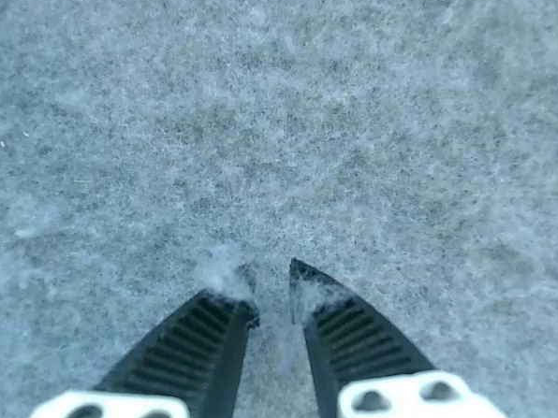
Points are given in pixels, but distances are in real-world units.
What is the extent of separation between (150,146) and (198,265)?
0.140 feet

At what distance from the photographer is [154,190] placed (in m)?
0.14

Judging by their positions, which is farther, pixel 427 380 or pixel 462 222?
pixel 462 222

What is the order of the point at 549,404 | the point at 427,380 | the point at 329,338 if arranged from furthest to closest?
the point at 549,404, the point at 329,338, the point at 427,380

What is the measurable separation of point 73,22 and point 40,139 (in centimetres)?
4.2

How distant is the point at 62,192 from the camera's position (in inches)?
5.65

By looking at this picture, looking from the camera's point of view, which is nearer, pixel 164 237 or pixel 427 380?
pixel 427 380

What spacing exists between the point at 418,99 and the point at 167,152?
0.08 metres

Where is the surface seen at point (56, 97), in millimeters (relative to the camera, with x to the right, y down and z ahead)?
(-76, -38, 146)

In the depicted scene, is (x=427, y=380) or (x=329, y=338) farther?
(x=329, y=338)

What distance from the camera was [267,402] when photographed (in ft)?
0.43

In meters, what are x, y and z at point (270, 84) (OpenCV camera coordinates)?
(-0.003, -0.041, 0.138)

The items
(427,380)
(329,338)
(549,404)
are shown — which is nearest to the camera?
(427,380)

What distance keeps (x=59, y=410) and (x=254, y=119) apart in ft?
0.32

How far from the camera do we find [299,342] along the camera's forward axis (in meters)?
0.13

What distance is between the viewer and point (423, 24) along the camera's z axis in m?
0.13

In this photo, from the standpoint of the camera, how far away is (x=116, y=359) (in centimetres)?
13.5

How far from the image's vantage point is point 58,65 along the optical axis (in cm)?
14.7

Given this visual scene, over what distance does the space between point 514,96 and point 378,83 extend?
4.1 cm

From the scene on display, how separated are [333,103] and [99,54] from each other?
8.2 cm

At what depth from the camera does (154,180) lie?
14.0 centimetres

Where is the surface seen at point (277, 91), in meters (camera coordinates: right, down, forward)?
(0.000, -0.039, 0.138)

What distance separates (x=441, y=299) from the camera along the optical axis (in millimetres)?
128
